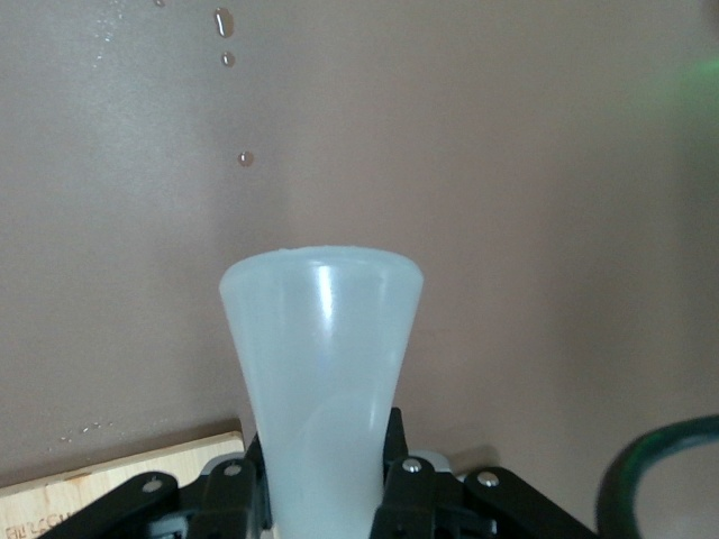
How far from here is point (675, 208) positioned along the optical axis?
48.4 cm

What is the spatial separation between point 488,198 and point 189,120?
10.24 inches

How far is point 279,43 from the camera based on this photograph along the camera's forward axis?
327 mm

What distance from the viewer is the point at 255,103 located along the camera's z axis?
32.6 cm

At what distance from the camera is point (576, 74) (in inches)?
16.53

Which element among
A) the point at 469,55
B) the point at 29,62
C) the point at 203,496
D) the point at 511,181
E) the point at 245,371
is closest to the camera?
the point at 203,496

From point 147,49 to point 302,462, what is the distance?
0.990ft

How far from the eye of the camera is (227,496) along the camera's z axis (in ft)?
0.345

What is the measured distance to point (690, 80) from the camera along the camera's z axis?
1.541 ft

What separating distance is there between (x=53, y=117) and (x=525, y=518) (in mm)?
344

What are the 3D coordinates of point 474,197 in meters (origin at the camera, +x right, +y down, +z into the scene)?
(0.102, -0.068, 0.396)

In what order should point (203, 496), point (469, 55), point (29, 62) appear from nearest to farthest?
point (203, 496)
point (29, 62)
point (469, 55)

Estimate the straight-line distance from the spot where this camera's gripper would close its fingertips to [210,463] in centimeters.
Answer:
20.7

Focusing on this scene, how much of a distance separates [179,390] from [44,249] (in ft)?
0.444

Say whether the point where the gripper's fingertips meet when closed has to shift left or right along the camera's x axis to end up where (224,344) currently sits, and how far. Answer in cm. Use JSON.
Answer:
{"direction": "left", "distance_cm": 9.7}

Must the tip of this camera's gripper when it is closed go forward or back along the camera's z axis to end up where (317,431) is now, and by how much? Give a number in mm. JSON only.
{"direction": "back", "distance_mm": 38}

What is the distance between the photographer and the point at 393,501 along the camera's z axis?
0.320 ft

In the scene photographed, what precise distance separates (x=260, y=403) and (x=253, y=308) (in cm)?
3.0

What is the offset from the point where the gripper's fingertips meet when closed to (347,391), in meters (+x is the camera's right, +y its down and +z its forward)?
(0.007, -0.025, -0.036)

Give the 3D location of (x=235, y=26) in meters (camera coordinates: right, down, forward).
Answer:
(-0.093, -0.180, 0.316)

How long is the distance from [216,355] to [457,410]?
0.229 m

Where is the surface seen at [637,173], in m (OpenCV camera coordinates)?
(0.294, -0.105, 0.460)

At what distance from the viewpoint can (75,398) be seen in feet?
1.008

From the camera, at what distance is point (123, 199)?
0.997ft

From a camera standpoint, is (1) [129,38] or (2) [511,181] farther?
(2) [511,181]

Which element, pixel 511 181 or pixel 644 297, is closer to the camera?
pixel 511 181

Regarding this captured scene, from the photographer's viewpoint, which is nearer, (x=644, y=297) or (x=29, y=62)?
(x=29, y=62)
